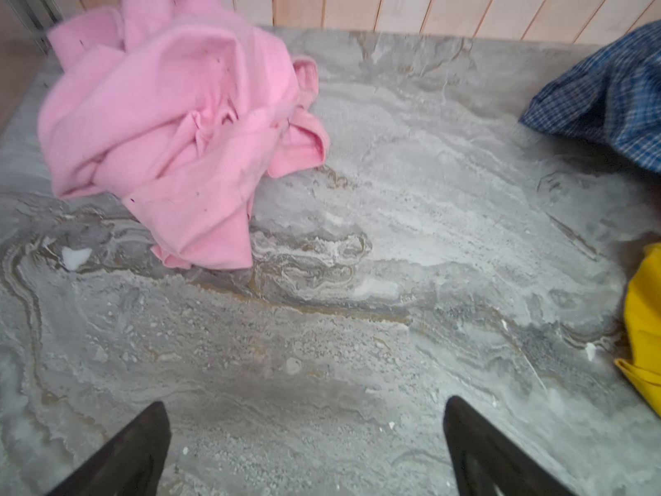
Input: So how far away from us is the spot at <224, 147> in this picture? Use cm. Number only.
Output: 16.3
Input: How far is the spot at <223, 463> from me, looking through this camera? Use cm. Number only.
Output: 15.3
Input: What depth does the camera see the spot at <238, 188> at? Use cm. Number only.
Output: 16.7
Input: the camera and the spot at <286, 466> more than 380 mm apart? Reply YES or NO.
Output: NO
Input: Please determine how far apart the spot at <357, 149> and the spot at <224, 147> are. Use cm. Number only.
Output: 14.6
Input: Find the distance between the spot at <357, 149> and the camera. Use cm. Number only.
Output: 27.4
